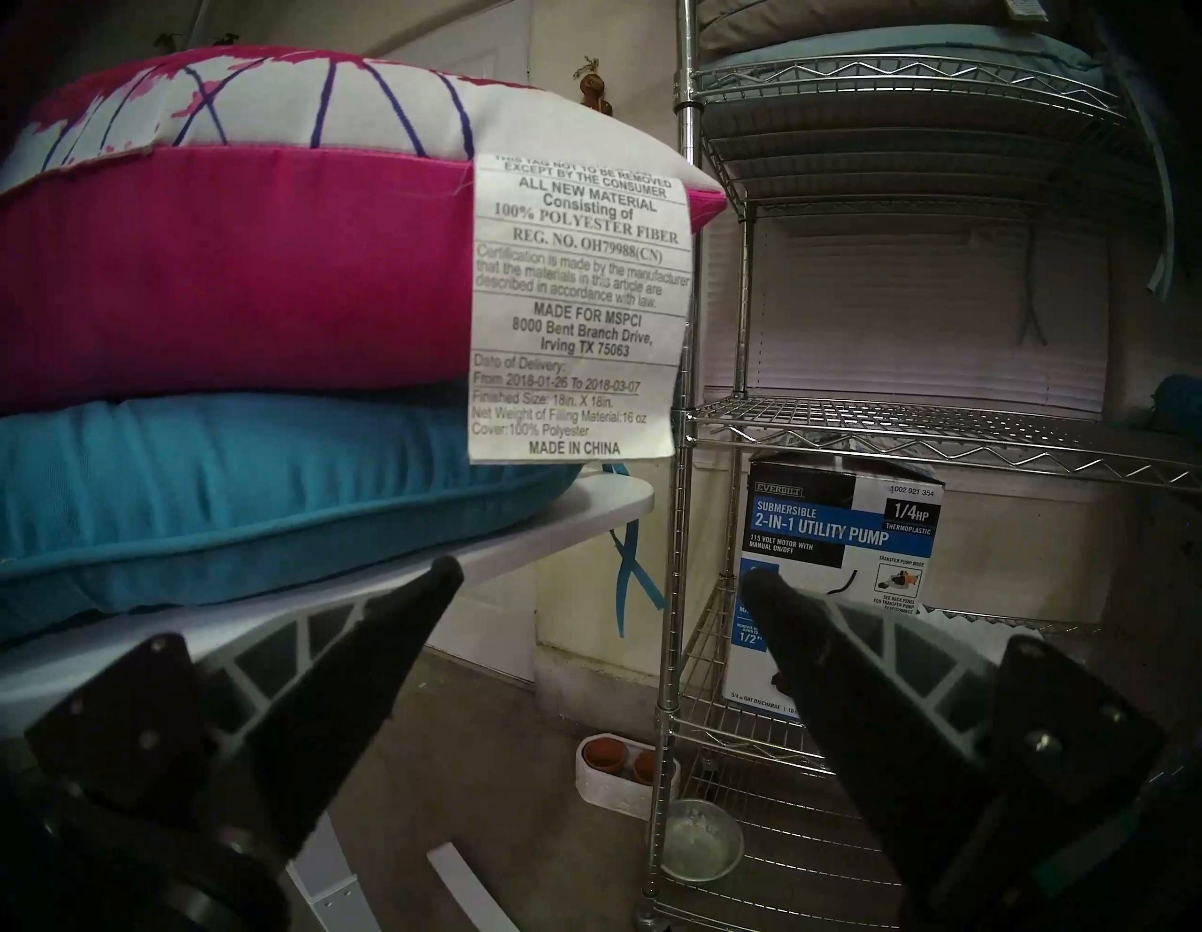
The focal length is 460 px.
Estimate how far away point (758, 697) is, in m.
0.554
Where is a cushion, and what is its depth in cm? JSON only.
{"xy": [189, 500], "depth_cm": 14.5}
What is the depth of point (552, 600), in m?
1.253
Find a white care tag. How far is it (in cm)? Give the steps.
Location: (582, 257)
Edge pixels: (577, 461), (584, 166)
Size in pixels = √((584 − 577)² + (461 − 166)²) = 295 px
Physical size ≈ 9.2 cm
Distance = focal length × physical size / size in pixels = 460 × 9.2 / 295 = 14.3 cm
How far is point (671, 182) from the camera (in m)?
0.143
